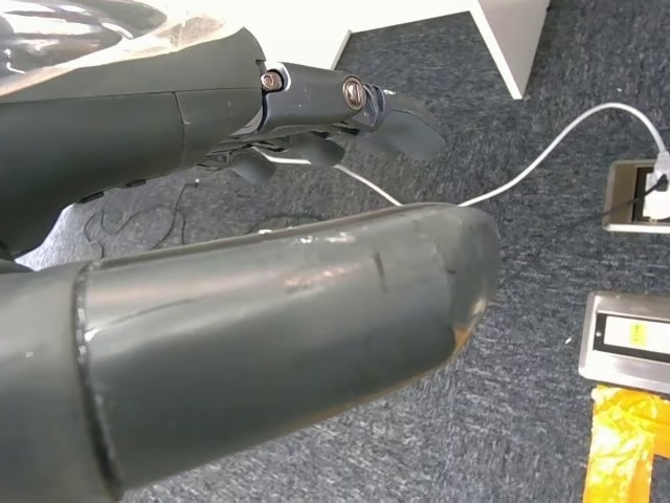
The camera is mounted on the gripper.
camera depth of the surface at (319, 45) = 1.083 meters
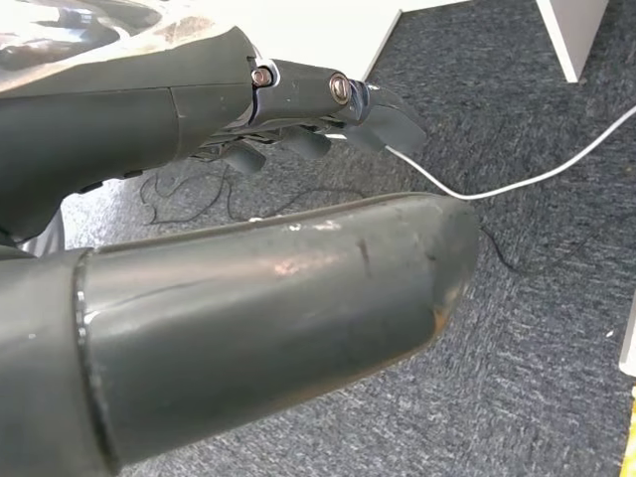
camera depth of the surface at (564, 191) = 0.636 meters
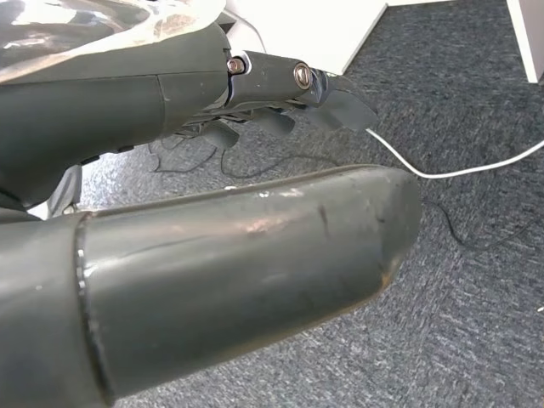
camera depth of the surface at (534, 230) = 0.554 meters
